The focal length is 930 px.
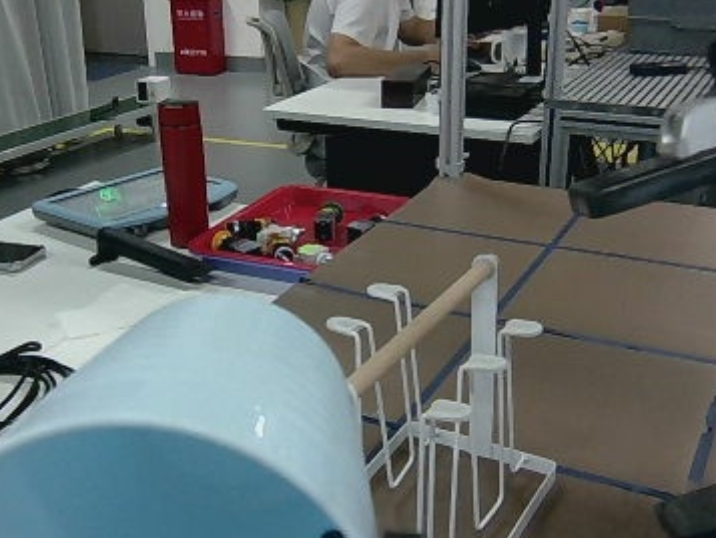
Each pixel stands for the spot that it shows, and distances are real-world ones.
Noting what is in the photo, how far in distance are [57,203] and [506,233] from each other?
75.2 cm

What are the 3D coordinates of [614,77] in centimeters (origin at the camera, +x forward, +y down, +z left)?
(214.1, -43.6, -58.3)

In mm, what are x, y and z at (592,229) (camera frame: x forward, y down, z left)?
(1261, -53, -314)

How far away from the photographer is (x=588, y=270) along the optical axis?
1.14 m

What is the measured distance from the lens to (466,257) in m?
1.18

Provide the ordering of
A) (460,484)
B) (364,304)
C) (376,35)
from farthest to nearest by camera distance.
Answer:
(376,35) > (364,304) > (460,484)

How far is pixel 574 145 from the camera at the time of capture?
201.8cm

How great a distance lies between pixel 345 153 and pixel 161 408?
219.3 cm

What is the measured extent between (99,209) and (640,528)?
1.06 metres

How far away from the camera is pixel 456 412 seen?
1.803 ft

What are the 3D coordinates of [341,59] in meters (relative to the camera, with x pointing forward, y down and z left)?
(2.622, -0.593, 0.046)

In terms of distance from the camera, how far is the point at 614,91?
79.04 inches

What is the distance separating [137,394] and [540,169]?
1.93m

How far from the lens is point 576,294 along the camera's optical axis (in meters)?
1.07

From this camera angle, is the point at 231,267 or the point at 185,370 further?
the point at 231,267

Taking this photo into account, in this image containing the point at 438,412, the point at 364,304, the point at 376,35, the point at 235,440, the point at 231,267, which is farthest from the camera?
the point at 376,35

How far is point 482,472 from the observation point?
752mm

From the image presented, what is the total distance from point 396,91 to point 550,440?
5.124 ft

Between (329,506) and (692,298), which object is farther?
(692,298)

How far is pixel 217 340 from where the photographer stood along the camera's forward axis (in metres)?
0.17

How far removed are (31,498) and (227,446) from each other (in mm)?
63

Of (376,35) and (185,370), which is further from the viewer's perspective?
(376,35)

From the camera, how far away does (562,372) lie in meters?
0.91
